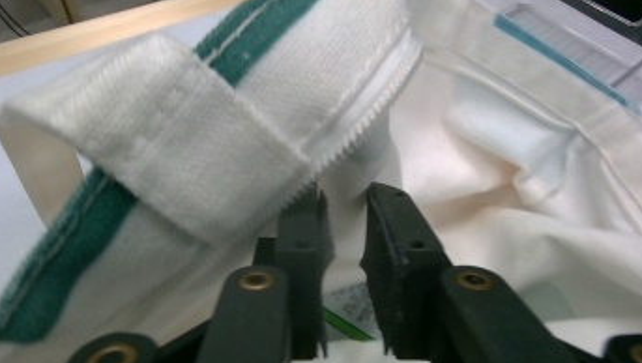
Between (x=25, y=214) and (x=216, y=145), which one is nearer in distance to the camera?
(x=216, y=145)

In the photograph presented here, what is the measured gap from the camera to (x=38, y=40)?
371 millimetres

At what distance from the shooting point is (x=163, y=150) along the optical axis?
0.086m

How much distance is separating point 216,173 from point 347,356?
0.154 meters

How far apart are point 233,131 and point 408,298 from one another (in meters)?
0.051

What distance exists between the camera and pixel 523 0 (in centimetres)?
49.2

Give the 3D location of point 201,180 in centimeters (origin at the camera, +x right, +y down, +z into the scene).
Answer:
(-2.7, 0.0, 9.2)

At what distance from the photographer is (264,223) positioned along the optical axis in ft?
0.344

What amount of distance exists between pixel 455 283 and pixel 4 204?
28.1 centimetres

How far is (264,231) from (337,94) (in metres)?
0.040

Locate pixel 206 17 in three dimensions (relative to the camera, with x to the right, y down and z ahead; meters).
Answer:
(-0.113, -0.161, 0.398)

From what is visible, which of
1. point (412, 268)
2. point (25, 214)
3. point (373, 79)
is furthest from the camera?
point (25, 214)

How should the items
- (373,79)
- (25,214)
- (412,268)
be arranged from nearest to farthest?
(412,268), (373,79), (25,214)

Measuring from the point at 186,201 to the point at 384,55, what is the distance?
0.060m

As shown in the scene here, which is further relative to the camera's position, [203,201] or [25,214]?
[25,214]

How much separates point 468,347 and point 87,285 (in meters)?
0.080

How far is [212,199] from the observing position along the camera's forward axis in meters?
0.094

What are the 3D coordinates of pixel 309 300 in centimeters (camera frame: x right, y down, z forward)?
(-0.2, 2.3, 7.8)

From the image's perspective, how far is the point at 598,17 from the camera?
1.594 ft

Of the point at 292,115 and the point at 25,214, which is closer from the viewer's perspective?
the point at 292,115

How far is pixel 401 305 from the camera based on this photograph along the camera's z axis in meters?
0.079

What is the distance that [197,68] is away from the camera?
0.084m

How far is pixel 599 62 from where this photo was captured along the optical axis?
0.446 meters
